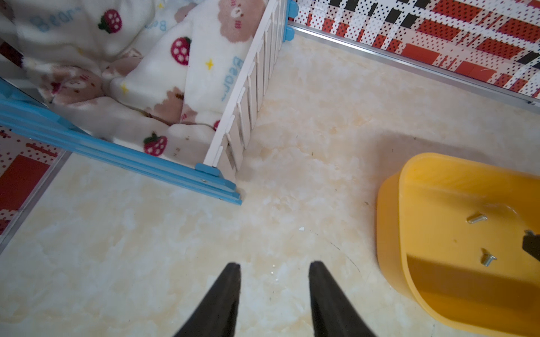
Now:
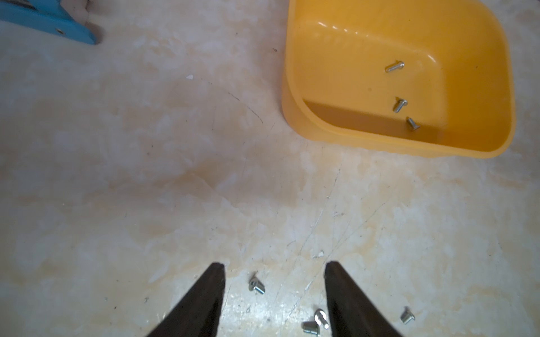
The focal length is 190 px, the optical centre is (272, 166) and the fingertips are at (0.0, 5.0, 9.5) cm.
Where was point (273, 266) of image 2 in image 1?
out of view
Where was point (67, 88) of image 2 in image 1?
[219, 239]
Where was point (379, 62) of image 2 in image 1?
[461, 214]
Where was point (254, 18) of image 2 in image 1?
[349, 176]
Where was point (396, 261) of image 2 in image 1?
out of view
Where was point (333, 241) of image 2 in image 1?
out of view
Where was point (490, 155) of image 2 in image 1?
out of view
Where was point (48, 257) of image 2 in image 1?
out of view
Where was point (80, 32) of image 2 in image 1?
[233, 198]
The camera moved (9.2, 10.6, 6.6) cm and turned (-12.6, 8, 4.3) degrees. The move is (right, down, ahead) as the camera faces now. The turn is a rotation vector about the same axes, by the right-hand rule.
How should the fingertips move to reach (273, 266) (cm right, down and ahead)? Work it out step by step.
Match in image 1: out of view, so can't triangulate
Depth ≈ 19.1 cm
Right of the camera ≈ 0.0 cm
Down from the camera ≈ 9.5 cm
Offset = (right, down, depth) - fingertips = (0.0, 9.5, 19.1) - (0.0, 5.0, 9.5) = (0.0, 4.5, 9.6) cm
Would the fingertips close on that exact spot? no
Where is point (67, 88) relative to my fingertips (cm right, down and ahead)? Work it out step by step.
Match in image 1: (219, 239)
Lens distortion: small
Without the rotation = (219, 239) rotated by (12.6, -8, -4.3) degrees = (197, 201)
Shift in x = 197 - 67 = 130 px
Pixels from centre = 197 - 272 = -75 px
Depth = (focal length · move right - pixels from centre · move ahead) / shift = (190 · 9.2 - (-75) · 6.6) / 130 = (1748 - (-495)) / 130 = 2243 / 130 = 17.3 cm
Right of the camera ≈ -18.8 cm
Down from the camera ≈ -6.6 cm
Offset = (right, down, depth) - fingertips = (-18.8, -6.6, 17.3) - (0.0, 5.0, 9.5) = (-18.8, -11.6, 7.8) cm
Would the fingertips close on that exact spot? no
